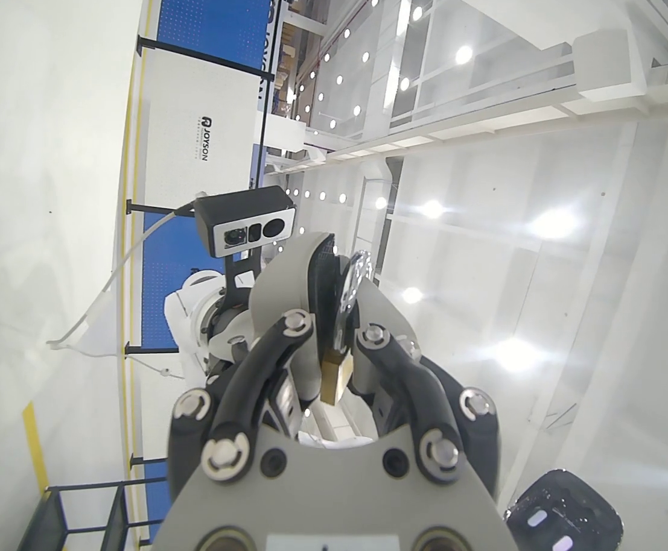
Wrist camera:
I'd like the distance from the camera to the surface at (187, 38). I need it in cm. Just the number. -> 227.2
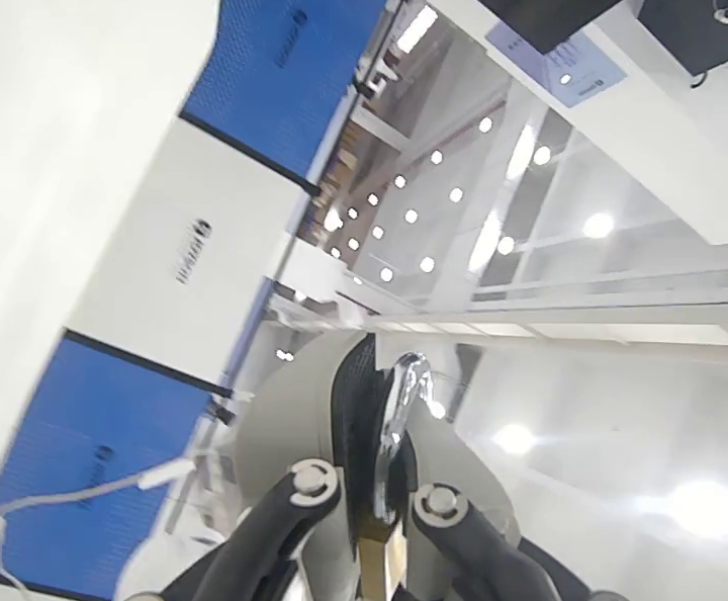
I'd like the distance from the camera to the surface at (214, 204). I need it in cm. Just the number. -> 296.2
